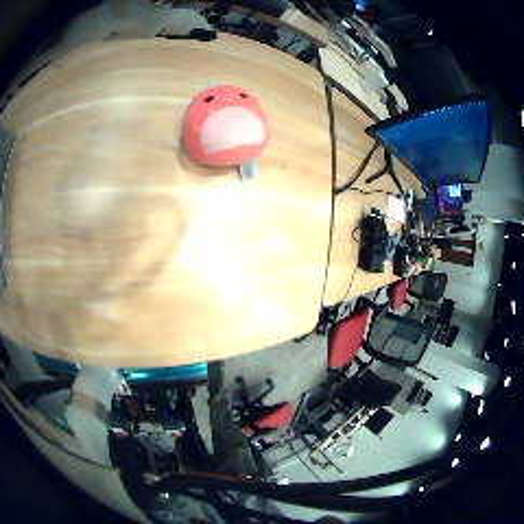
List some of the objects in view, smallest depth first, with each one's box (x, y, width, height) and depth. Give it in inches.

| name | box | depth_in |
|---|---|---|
| red plush toy | [183, 85, 86, 81] | 6.6 |
| red chair | [327, 306, 46, 65] | 38.6 |
| red chair | [386, 277, 24, 33] | 56.4 |

